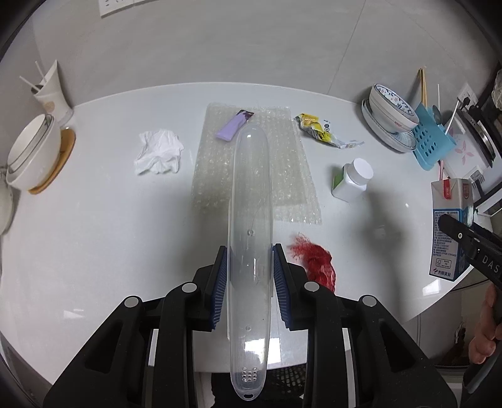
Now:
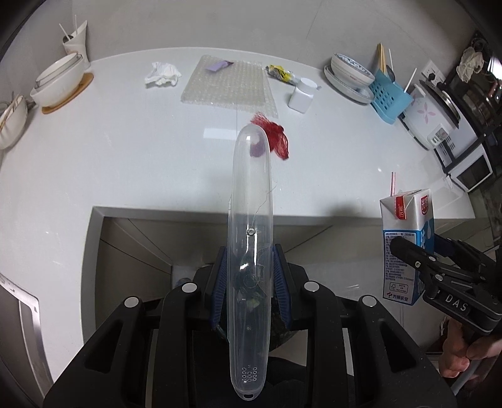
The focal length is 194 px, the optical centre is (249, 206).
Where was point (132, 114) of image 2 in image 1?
[130, 229]
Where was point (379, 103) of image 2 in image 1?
[420, 148]
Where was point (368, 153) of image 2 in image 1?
[412, 237]
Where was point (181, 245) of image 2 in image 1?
hidden
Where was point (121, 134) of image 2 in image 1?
[124, 266]
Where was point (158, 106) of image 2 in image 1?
[162, 217]
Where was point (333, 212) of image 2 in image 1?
hidden
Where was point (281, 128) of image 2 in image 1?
[329, 255]
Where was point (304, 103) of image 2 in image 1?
[353, 194]
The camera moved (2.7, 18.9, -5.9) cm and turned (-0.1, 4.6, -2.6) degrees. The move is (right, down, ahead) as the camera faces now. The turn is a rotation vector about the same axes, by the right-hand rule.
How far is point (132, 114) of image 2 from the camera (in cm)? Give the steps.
Same point in image 1: (130, 229)
Lens distortion: too large to triangulate
Depth ≈ 27.3 cm
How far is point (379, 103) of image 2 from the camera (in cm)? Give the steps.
Same point in image 1: (420, 148)
Lens distortion: too large to triangulate
Depth ≈ 45.6 cm
